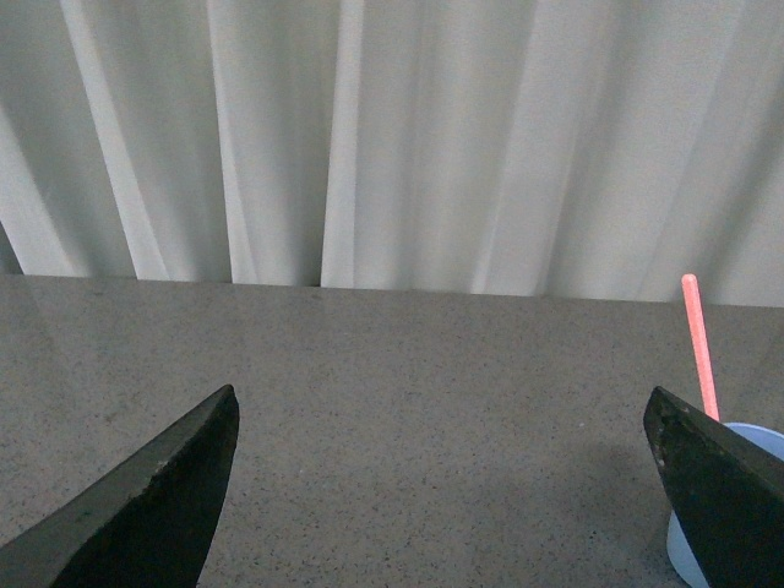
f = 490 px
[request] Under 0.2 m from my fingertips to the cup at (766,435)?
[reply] No.
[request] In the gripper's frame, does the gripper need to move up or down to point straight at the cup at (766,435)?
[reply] Down.
